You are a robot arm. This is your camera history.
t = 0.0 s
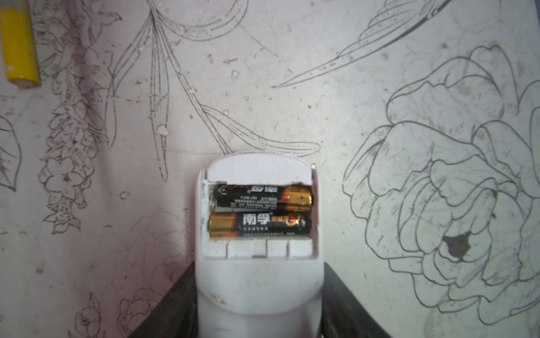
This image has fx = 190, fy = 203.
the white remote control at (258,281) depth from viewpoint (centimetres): 7.8
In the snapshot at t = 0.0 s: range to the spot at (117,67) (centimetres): 9.9
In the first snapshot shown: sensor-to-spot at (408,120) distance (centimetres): 10.4
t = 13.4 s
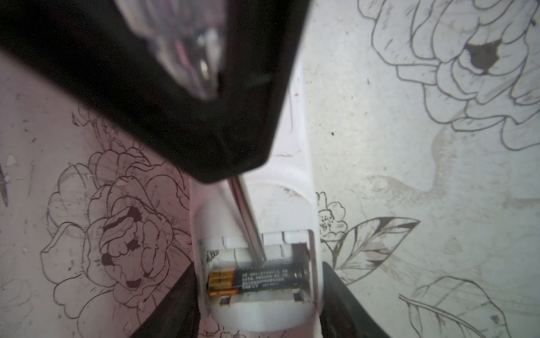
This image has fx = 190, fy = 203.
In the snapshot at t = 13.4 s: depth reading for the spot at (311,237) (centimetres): 8.0
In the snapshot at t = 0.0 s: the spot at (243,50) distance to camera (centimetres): 10.1
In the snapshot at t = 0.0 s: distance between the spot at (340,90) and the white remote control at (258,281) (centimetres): 9.7
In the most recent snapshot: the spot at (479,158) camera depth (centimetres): 9.1
